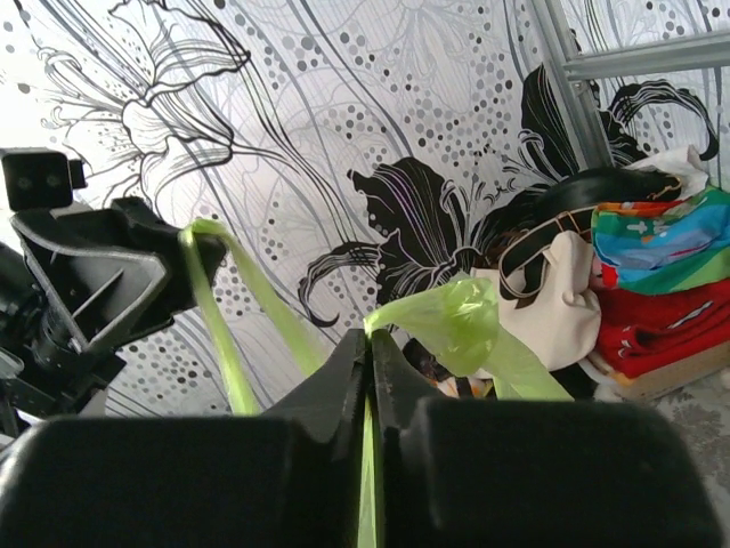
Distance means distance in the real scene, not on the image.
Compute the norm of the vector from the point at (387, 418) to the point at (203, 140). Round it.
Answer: 70 centimeters
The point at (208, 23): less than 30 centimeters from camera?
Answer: no
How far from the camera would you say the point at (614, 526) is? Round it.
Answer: 3 centimeters
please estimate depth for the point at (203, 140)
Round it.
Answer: 68 centimeters
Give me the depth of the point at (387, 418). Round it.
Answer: 7 centimeters
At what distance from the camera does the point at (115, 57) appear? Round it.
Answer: 62 centimeters
